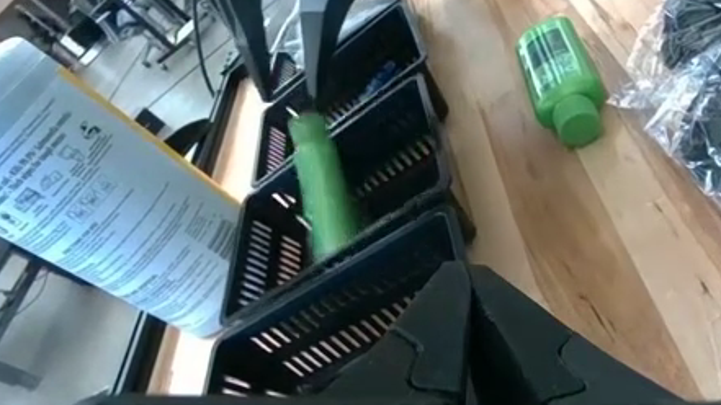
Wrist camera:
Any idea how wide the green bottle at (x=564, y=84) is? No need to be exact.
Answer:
0.04 meters
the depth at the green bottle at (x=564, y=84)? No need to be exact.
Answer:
0.28 meters
